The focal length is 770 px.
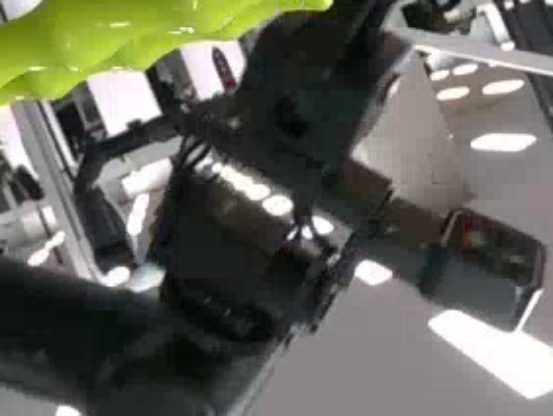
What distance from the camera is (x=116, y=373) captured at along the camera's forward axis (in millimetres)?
412

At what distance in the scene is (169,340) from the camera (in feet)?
1.344

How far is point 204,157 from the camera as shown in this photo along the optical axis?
1.155 ft

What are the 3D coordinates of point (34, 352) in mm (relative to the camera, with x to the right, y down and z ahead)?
(-136, 80, 438)

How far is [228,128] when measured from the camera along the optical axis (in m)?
0.340

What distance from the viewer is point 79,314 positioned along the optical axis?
1.440 feet

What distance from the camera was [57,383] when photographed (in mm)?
434

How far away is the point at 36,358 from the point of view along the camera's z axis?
43.8 centimetres

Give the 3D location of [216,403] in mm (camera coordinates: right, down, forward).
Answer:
(-31, 98, 405)

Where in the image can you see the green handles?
[148,14]

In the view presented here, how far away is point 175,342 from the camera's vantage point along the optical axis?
0.408 m

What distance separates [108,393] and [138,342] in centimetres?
2.9
